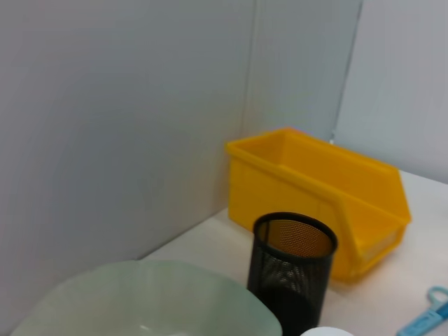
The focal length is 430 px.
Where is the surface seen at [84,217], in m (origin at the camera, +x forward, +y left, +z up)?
(0.435, 0.136, -0.049)

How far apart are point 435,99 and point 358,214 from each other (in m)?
0.386

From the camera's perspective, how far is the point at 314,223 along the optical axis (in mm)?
447

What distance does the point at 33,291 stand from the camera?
0.412 meters

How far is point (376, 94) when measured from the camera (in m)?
0.900

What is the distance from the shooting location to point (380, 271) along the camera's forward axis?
1.826ft

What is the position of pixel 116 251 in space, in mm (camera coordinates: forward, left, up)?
(489, 118, -94)

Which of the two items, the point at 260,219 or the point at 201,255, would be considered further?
the point at 201,255

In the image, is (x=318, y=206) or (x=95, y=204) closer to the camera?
(x=95, y=204)

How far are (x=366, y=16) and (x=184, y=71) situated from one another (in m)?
0.546

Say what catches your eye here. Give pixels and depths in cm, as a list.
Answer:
- pen holder [290, 273]: 39.3 cm
- yellow bin [314, 190]: 49.3 cm

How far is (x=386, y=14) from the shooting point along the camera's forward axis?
0.848 metres

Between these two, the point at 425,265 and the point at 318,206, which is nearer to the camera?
the point at 318,206

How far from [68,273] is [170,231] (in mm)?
154

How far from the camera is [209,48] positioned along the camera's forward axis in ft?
1.687

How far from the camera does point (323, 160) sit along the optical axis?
62.9 centimetres

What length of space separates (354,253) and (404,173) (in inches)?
18.65

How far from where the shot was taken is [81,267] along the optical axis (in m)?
0.454
